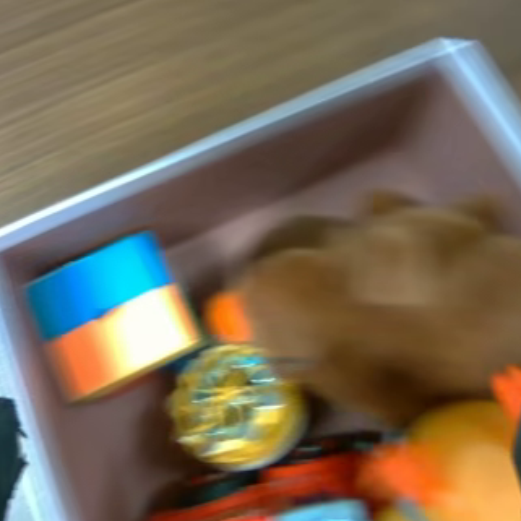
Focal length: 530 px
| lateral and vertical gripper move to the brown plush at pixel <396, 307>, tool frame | 4.2 cm to the right, 2.5 cm down |
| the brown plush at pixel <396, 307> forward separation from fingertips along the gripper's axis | 7.7 cm |
